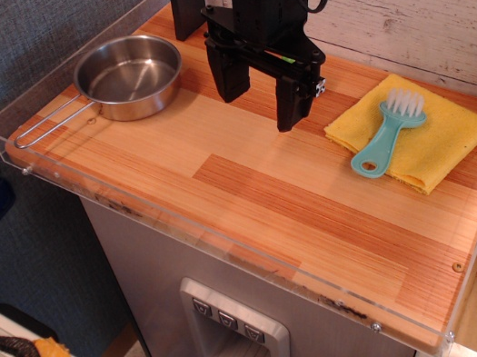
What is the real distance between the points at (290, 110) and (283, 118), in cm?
1.2
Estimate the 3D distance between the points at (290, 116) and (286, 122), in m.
0.007
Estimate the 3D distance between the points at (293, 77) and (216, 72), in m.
0.073
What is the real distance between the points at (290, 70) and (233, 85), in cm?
7.1
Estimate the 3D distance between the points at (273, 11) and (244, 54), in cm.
4.7
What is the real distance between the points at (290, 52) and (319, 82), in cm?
2.7
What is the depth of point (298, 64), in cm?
35.3
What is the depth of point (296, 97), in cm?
35.7
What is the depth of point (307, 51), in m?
0.345
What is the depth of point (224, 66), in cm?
39.4
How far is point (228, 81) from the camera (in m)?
0.404
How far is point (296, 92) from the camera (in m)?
0.354
